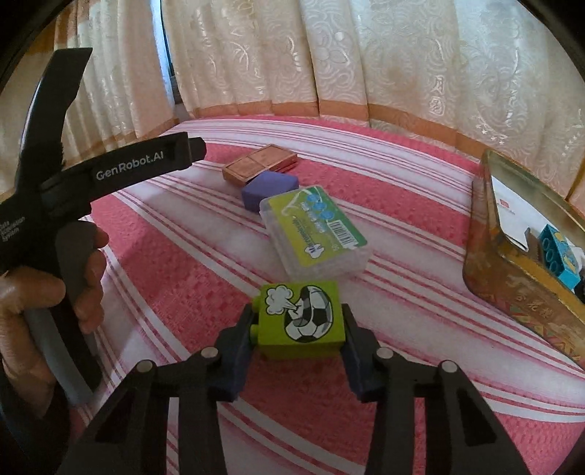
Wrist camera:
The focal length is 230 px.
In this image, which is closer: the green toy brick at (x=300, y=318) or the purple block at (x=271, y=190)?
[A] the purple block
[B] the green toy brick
[B]
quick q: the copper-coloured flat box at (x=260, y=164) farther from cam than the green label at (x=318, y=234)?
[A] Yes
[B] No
[A]
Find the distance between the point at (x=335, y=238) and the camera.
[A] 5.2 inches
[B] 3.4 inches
[A]
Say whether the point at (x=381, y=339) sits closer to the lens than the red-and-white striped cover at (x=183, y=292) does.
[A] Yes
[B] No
[A]
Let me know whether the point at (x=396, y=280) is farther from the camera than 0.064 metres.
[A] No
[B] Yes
[B]
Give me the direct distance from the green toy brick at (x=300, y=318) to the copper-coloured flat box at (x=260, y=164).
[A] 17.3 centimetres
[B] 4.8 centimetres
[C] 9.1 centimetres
[A]
